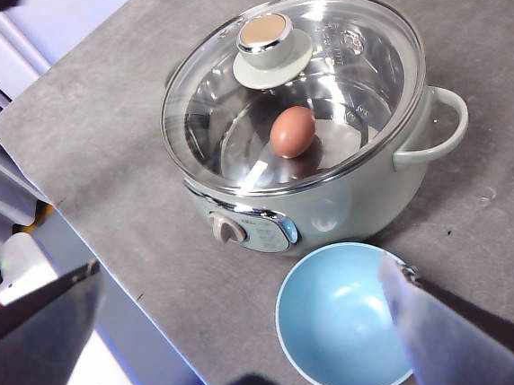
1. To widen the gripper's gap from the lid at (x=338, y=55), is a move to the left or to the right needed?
Left.
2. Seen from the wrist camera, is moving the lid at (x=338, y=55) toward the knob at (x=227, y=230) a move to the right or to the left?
Left.
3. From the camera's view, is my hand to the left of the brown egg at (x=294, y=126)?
Yes.
